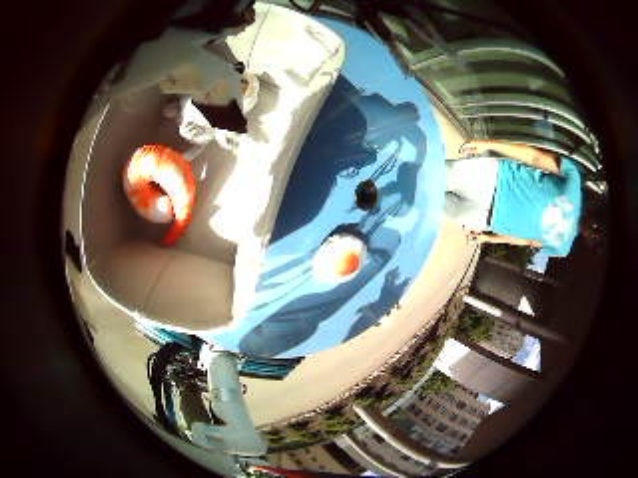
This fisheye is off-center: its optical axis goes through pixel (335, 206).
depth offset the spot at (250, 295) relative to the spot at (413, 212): -380 millimetres
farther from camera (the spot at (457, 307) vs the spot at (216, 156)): the spot at (457, 307)
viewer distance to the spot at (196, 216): 185 millimetres
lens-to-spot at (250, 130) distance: 192 millimetres
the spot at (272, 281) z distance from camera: 284 millimetres
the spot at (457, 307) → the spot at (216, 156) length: 7963 millimetres
